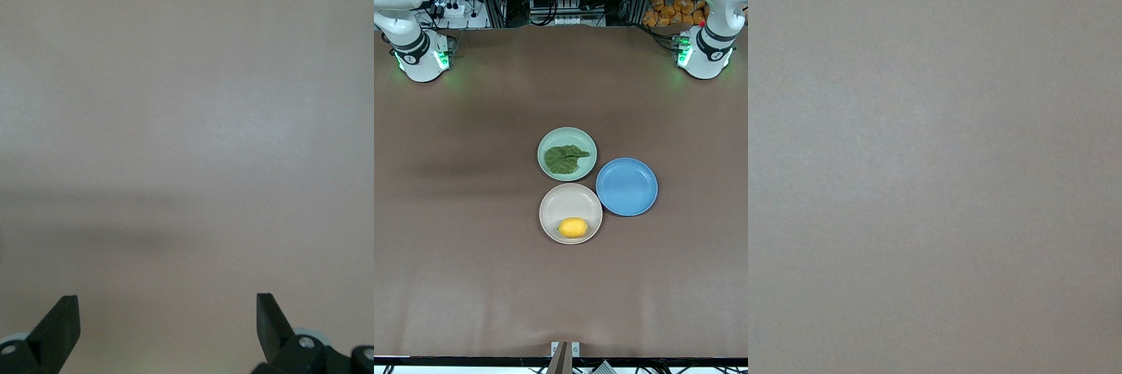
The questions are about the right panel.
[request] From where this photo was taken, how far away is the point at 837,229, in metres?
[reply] 0.660 metres.
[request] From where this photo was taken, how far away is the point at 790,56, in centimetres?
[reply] 66.6 centimetres.
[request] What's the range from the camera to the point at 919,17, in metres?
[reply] 0.641 metres.
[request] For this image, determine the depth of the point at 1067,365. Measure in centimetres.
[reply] 61.7 centimetres.
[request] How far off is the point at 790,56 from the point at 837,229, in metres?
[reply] 0.190 metres.
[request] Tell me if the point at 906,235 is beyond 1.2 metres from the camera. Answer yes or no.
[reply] No.
